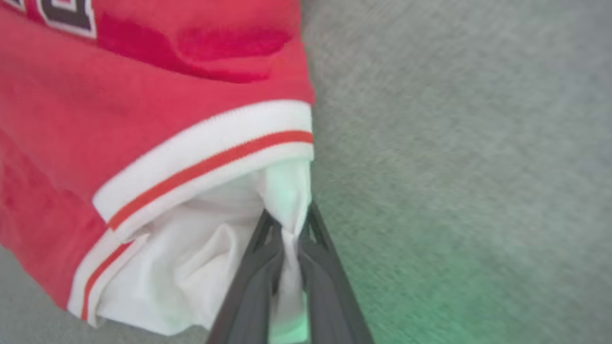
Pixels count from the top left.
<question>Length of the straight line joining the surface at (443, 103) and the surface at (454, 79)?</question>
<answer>I'd say 10 millimetres.</answer>
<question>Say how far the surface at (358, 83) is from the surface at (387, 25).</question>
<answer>Looks like 25 millimetres.</answer>
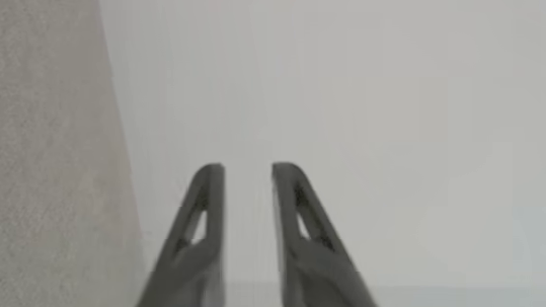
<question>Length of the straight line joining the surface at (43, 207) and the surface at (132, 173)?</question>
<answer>I'd say 176 millimetres.</answer>
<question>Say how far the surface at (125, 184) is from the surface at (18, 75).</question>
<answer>Looks like 197 millimetres.</answer>
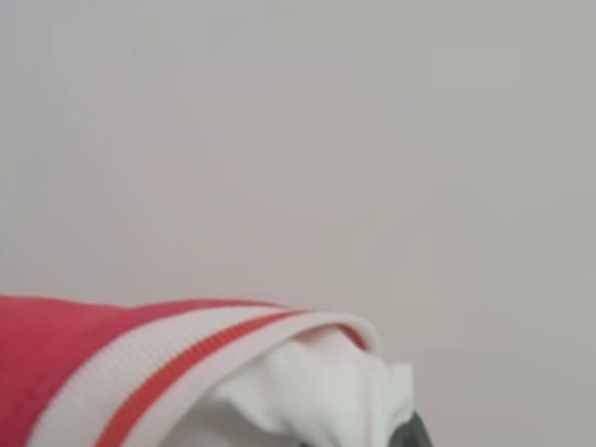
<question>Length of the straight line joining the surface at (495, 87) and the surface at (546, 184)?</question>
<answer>I'd say 58 millimetres.</answer>
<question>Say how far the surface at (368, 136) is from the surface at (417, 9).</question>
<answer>Looks like 71 millimetres.</answer>
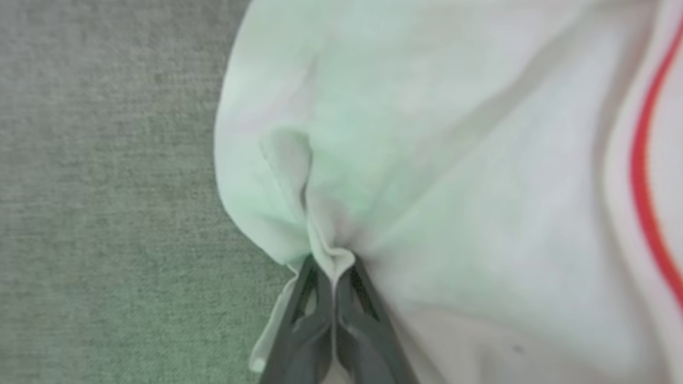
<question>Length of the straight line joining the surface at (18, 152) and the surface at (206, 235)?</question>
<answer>I'd say 49 millimetres.</answer>
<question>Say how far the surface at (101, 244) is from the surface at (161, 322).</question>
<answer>Looks like 25 millimetres.</answer>
